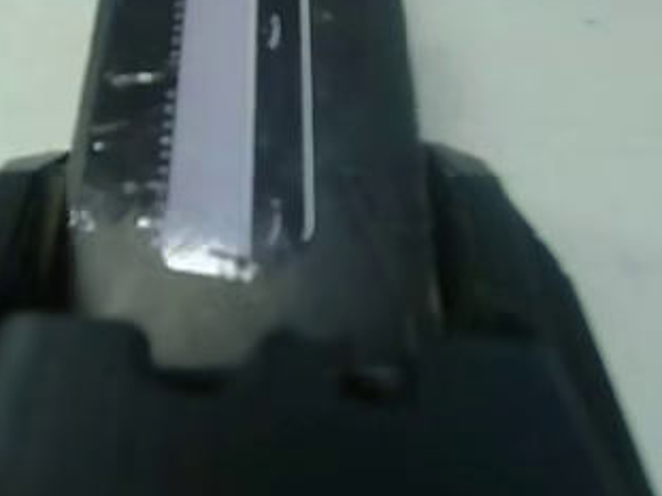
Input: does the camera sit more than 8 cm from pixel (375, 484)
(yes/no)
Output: No
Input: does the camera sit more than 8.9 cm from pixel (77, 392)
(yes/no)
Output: No
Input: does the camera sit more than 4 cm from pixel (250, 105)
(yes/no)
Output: Yes
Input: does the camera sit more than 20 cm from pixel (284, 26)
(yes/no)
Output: No
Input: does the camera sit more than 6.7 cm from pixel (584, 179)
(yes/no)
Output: Yes
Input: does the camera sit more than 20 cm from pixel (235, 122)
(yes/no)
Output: No
